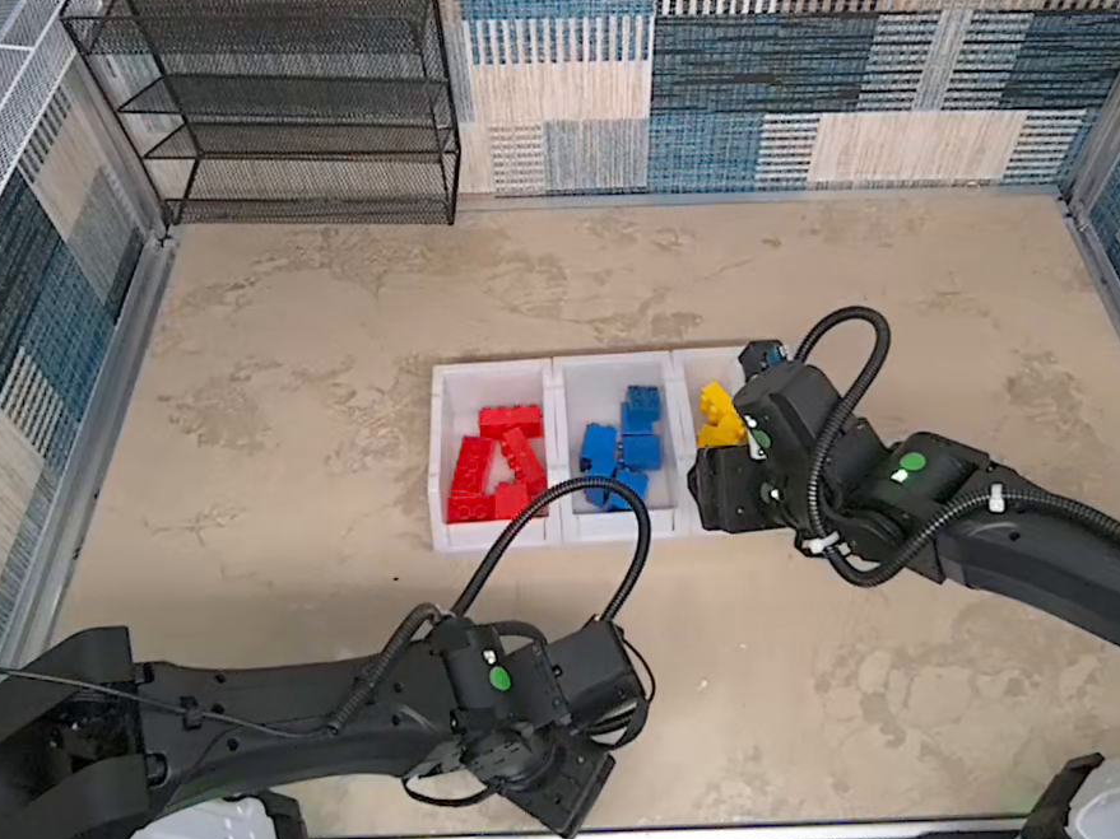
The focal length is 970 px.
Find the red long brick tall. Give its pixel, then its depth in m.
(469, 500), 0.942 m
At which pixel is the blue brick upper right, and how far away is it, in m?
(598, 458), 0.950 m
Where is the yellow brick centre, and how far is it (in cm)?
(720, 416), 98.3 cm
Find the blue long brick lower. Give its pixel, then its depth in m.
(641, 448), 0.995 m
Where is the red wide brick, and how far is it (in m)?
(496, 422), 0.994 m
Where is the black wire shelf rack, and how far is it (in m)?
(259, 79), 1.118 m
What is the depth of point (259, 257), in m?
1.179
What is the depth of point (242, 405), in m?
1.042
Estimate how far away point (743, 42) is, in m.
1.099
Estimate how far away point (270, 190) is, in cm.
123.4
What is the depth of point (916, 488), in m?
0.589
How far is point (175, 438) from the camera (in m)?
1.018
